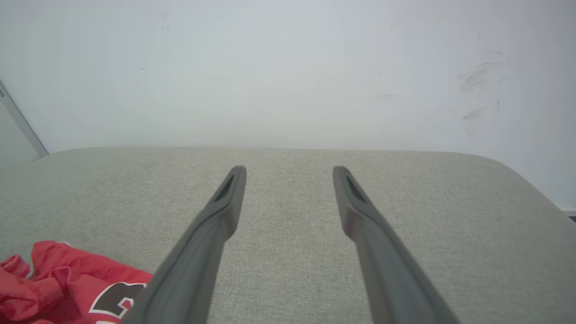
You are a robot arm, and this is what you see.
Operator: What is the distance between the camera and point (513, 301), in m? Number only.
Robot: 0.191
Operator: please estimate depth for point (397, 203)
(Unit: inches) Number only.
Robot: 12.0
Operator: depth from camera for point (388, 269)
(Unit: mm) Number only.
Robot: 62
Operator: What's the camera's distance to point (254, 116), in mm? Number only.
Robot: 614
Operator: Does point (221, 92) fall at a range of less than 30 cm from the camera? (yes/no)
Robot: No.
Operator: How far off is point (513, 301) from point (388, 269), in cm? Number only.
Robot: 24.7
